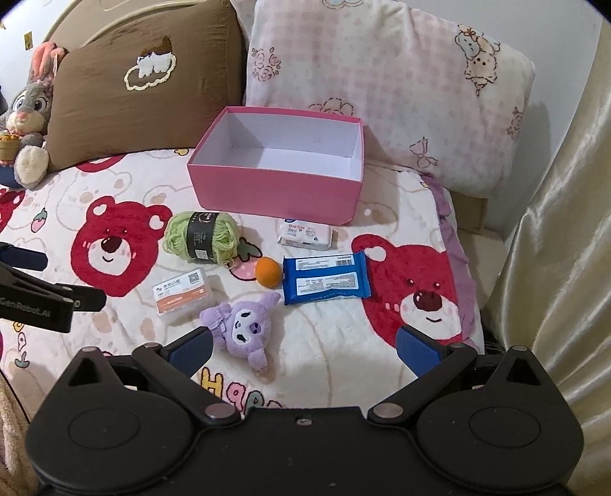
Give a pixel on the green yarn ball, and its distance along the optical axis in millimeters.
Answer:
(201,237), 411 millimeters

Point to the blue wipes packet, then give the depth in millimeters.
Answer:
[327, 280], 418 millimeters

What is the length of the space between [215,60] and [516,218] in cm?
100.9

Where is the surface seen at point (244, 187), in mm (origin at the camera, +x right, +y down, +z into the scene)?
(-95, -126, 448)

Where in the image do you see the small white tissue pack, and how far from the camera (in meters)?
[305, 235], 0.469 meters

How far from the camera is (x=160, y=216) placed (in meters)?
0.503

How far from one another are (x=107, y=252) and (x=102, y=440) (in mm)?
533

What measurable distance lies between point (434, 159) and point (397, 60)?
0.230 meters

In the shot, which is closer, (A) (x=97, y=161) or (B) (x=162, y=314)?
(B) (x=162, y=314)

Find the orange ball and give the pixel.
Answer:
[268,271]

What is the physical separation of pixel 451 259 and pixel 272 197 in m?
0.333

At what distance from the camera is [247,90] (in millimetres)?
527

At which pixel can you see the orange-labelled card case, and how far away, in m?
(183, 295), 0.386 m

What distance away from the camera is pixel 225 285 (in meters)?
0.433

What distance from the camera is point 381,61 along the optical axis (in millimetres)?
425

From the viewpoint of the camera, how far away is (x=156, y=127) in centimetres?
54.6

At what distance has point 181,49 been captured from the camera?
429 mm

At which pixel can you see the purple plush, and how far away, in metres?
[240,330], 0.355 metres

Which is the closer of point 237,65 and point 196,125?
point 237,65

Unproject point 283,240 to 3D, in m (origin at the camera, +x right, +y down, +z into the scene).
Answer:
(-0.033, -0.040, 0.471)

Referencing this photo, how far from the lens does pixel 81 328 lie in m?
0.358

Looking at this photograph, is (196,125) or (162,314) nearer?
(162,314)

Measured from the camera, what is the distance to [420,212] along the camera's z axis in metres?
0.519
